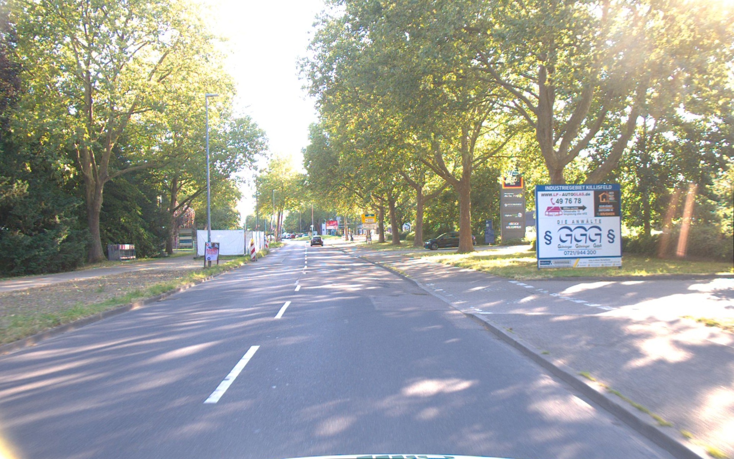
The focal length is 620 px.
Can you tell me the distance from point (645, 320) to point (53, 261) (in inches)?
1087

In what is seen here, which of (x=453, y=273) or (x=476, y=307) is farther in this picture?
(x=453, y=273)

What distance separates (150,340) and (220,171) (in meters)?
47.1

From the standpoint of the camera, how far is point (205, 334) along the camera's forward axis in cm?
1021

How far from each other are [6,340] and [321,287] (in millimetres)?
10837

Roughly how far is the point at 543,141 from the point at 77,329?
2058cm

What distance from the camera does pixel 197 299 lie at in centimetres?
1726

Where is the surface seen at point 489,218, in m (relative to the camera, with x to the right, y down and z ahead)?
(11.62, -0.66, 61.71)

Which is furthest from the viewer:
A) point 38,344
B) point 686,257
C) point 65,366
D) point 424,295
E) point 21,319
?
point 686,257

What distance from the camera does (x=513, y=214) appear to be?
58.2 meters

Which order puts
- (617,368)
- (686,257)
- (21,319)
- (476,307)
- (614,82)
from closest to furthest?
1. (617,368)
2. (21,319)
3. (476,307)
4. (614,82)
5. (686,257)

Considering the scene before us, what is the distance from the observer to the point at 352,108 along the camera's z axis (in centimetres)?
3987

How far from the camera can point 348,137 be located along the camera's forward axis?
39299 mm

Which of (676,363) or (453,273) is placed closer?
(676,363)

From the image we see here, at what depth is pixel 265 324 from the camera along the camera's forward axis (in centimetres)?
1115

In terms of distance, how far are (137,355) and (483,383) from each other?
15.5 ft

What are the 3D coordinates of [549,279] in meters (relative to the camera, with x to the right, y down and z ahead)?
(5.41, 1.57, 18.92)

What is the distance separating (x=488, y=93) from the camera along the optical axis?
93.8 feet

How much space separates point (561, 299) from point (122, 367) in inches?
405

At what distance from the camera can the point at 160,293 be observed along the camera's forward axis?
1761cm

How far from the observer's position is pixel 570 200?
21.9m

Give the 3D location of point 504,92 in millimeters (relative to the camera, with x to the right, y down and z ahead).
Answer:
(6223, -5991, 29203)

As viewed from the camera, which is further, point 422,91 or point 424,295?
point 422,91
